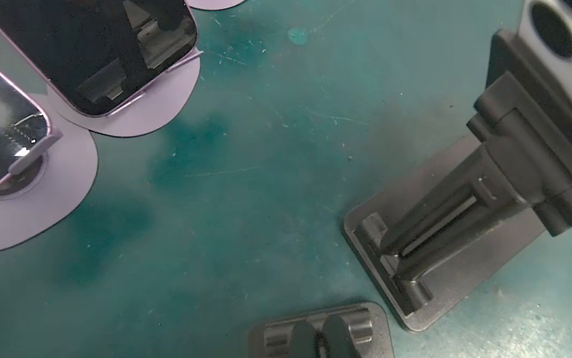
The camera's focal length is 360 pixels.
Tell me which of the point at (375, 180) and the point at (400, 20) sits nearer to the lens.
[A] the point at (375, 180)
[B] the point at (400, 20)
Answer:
A
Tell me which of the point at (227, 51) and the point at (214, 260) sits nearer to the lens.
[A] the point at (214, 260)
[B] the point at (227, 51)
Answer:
A
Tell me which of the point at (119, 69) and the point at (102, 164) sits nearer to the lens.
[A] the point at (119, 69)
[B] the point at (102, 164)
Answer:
A
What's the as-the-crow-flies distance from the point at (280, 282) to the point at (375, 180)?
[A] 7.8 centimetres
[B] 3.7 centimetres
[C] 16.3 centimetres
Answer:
A
